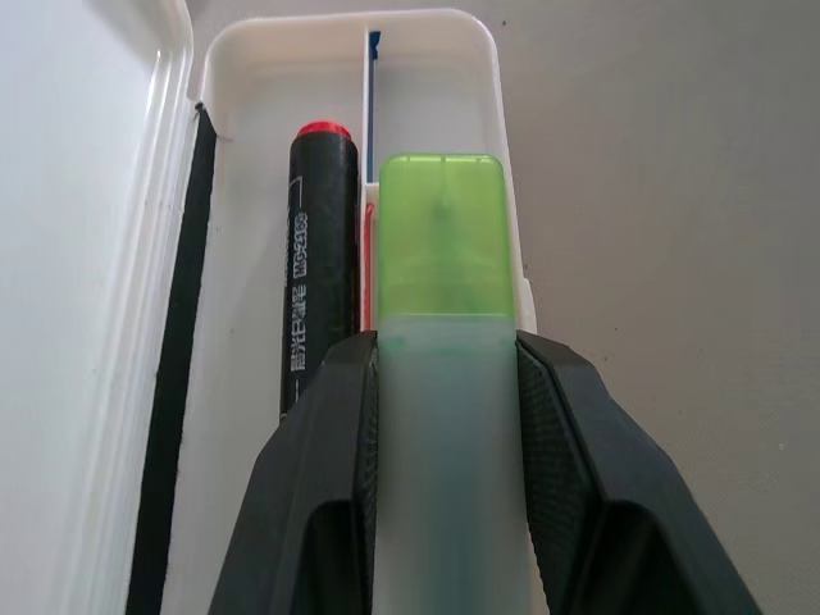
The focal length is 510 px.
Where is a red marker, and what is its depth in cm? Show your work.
Location: (318, 256)
Opposite edges: (287, 267), (359, 270)
Size in the image = √((359 − 287)² + (270 − 267)²) = 72 px
Real size ≈ 1.6 cm
Depth = focal length × real size ÷ size in the image = 510 × 1.6 ÷ 72 = 11.3 cm
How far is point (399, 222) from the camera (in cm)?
9.7
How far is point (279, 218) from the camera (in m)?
0.133
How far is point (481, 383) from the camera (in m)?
0.085
